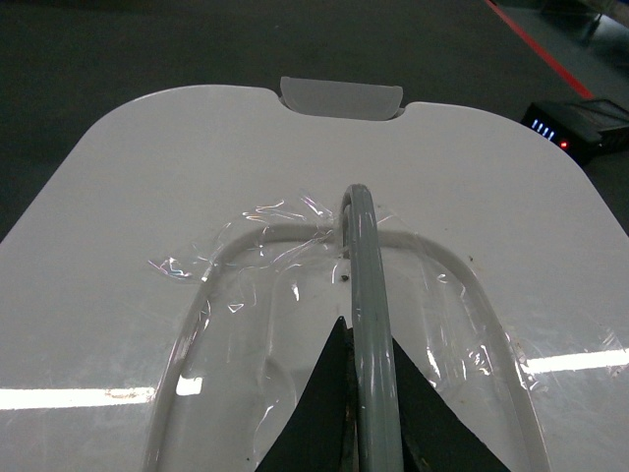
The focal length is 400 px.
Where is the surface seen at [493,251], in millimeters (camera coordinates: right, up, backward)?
(63, -2, -145)

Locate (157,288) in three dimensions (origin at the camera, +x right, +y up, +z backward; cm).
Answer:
(-5.1, -1.3, -12.3)

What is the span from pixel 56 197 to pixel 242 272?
8.2 centimetres

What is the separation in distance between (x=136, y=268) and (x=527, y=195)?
166 millimetres

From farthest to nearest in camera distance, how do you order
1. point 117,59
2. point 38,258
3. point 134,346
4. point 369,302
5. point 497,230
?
point 117,59 > point 497,230 > point 38,258 > point 134,346 > point 369,302

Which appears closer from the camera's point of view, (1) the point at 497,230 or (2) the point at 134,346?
(2) the point at 134,346

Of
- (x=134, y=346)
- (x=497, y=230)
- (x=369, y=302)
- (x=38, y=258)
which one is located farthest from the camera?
(x=497, y=230)

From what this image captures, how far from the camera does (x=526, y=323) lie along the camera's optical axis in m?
0.122

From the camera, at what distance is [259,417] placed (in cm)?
11.0

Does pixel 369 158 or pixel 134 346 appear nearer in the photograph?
pixel 134 346

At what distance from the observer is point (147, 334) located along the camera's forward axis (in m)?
0.113

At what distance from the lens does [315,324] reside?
0.436 ft

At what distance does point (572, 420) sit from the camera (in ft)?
0.362

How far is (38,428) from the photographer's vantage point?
102 millimetres

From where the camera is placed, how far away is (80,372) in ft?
0.346

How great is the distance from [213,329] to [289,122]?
0.384 ft

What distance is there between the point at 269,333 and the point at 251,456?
1.44 inches

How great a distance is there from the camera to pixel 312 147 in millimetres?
183

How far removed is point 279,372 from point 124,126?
5.80 inches

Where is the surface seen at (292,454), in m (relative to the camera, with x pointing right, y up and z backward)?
(-0.004, -0.031, -0.059)

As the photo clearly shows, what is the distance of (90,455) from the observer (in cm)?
9.9

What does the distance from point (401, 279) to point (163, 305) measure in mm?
88

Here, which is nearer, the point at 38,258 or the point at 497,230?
the point at 38,258
